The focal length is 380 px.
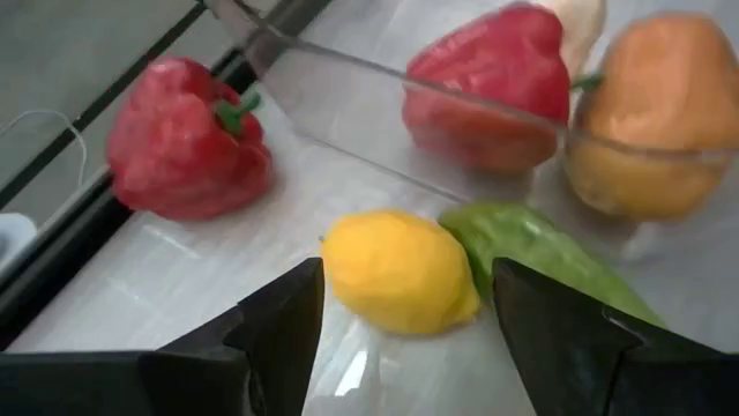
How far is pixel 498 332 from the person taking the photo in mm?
171

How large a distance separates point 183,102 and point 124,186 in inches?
2.06

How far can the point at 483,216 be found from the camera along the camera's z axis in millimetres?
163

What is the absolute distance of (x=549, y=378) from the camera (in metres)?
0.08

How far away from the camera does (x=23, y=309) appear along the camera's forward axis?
0.627ft

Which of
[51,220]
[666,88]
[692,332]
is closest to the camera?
[666,88]

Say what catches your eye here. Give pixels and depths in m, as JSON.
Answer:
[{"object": "lemon", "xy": [398, 274], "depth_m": 0.144}]

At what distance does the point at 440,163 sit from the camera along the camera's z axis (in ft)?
0.66

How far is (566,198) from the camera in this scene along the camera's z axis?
192 millimetres

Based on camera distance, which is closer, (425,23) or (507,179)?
(507,179)

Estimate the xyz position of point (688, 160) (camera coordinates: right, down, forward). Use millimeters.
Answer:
(118, -19, 139)

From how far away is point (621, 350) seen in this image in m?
0.06

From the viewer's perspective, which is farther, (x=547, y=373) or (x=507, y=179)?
(x=507, y=179)

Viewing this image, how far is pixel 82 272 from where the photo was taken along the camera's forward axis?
0.676 ft

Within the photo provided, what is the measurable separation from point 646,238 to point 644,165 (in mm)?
55

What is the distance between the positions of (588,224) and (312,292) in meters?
0.16

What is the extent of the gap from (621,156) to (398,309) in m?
0.11

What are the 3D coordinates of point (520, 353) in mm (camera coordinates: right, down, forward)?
(35, 34, 89)
